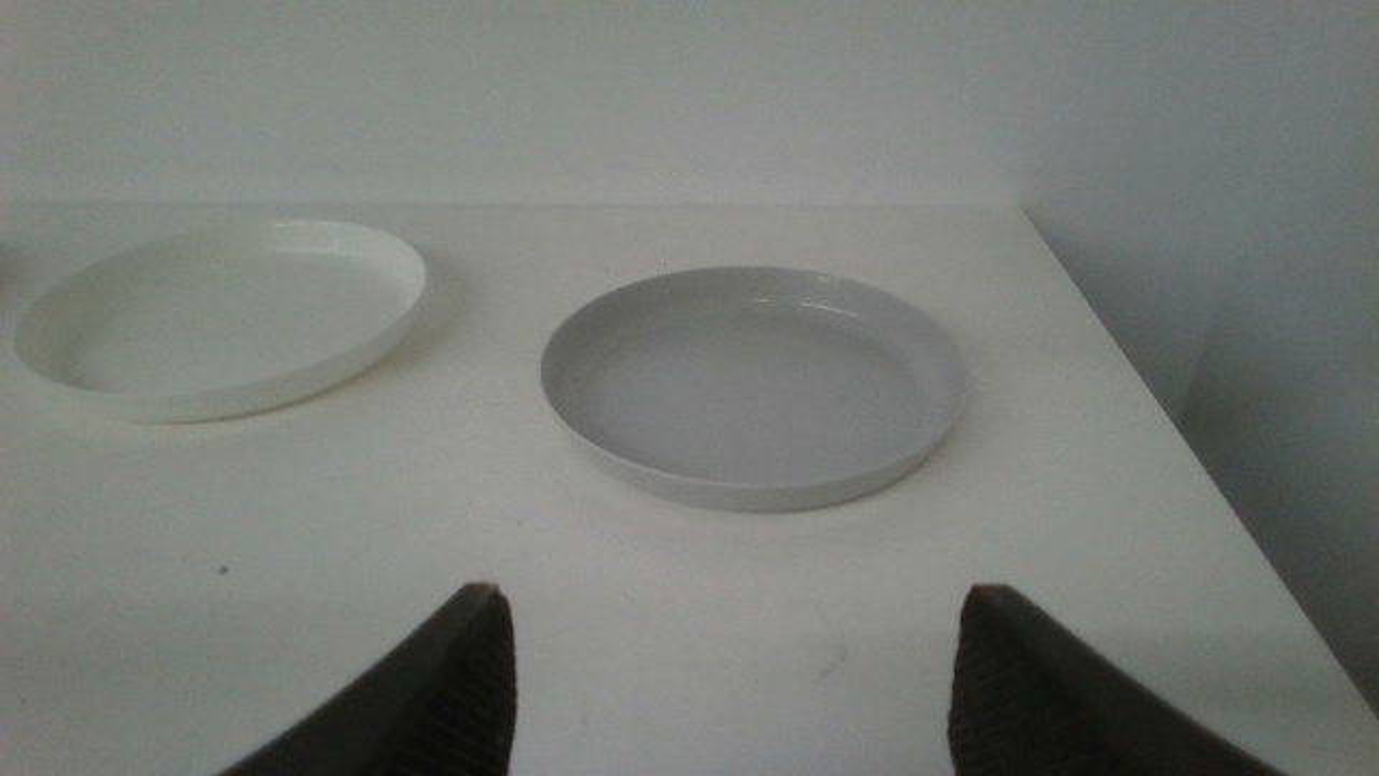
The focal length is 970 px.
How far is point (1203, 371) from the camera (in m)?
0.678
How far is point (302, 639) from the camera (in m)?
0.321
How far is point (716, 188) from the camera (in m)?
0.633
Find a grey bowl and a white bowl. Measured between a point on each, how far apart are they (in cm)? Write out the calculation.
Grey bowl: at (753, 386), depth ≈ 45.0 cm
White bowl: at (220, 313), depth ≈ 50.1 cm
Gap across the image ≈ 27.2 cm
Depth gap = 50.1 - 45.0 = 5.1 cm
Straight-line distance = √(gap across the image² + depth gap²) = √(27.2² + 5.1²) = 27.7 cm
